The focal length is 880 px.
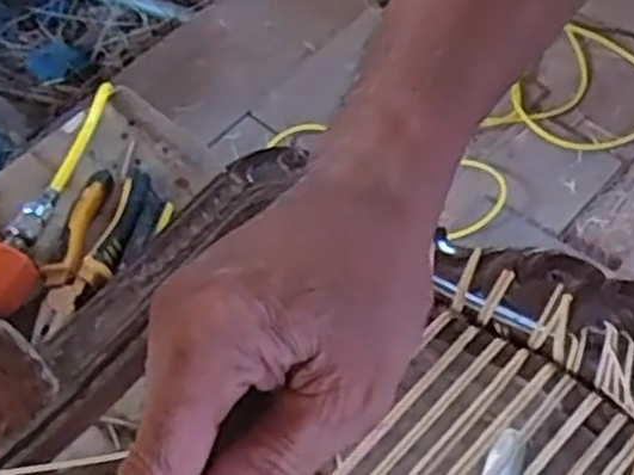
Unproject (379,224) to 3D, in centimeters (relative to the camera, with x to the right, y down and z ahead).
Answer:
(2.0, -0.4, 28.5)

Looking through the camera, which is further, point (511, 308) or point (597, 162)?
point (597, 162)

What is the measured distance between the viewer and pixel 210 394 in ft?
0.867

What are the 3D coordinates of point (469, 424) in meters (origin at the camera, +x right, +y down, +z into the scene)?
(0.083, 0.101, 0.479)

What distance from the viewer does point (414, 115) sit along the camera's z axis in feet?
0.982

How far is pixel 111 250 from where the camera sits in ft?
2.165

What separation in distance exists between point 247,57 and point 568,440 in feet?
5.001

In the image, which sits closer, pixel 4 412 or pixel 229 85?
pixel 4 412

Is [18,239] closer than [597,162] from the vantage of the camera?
Yes

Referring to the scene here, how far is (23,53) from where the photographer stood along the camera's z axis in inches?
75.57

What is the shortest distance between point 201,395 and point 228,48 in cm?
169.4

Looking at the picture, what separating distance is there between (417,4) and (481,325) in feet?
0.761

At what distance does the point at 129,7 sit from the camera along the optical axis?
204.4cm

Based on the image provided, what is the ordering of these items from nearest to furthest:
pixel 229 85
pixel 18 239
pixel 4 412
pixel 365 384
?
1. pixel 365 384
2. pixel 4 412
3. pixel 18 239
4. pixel 229 85

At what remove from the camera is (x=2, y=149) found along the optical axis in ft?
5.385

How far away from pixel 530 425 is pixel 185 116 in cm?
135.2

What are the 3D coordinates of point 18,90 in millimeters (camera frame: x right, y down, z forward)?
(-634, -313, 1876)

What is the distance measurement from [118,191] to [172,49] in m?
1.227

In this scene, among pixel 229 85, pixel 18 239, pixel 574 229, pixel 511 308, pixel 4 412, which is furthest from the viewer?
pixel 229 85

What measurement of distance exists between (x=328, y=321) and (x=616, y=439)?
0.261 meters

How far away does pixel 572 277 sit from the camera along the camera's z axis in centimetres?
51.7

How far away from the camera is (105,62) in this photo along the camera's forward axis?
6.424ft

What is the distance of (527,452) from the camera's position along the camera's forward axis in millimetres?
469
